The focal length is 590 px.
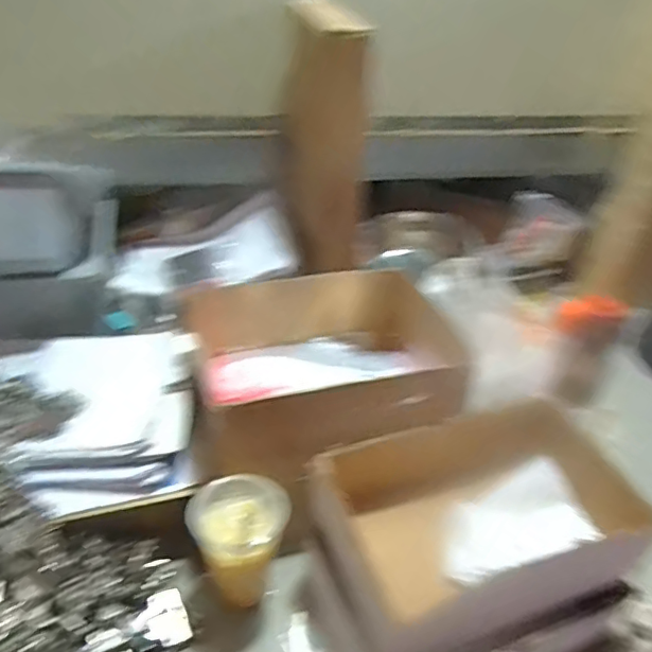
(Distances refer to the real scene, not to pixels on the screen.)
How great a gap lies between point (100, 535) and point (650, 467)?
798 millimetres

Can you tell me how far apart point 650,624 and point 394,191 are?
0.793 meters

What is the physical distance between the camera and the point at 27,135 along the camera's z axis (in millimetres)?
897

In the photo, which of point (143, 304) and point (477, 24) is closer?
point (143, 304)

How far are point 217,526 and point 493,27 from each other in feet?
3.128

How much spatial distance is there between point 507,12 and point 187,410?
2.808ft

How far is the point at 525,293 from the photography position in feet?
3.736

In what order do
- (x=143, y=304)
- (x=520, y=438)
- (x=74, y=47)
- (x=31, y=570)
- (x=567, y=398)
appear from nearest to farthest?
(x=31, y=570), (x=520, y=438), (x=567, y=398), (x=143, y=304), (x=74, y=47)

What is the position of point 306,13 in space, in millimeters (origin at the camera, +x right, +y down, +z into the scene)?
(-23, -370, 775)

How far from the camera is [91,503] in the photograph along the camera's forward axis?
0.639 m

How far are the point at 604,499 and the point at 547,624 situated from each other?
0.513 feet

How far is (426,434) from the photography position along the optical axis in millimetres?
672

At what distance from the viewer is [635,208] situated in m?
1.109

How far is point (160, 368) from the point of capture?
2.538 feet

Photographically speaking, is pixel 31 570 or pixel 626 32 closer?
pixel 31 570

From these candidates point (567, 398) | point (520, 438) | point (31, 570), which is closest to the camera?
point (31, 570)

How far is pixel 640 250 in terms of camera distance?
1.141m

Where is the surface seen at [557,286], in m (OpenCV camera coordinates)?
(0.458, -0.068, 1.188)

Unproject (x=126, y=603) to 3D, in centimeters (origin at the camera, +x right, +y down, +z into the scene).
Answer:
(-22.0, 30.8, 61.5)

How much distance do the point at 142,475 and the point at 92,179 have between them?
44.2cm

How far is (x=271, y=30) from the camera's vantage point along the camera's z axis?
3.877 feet

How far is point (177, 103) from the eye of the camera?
1188mm

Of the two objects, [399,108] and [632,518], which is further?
[399,108]
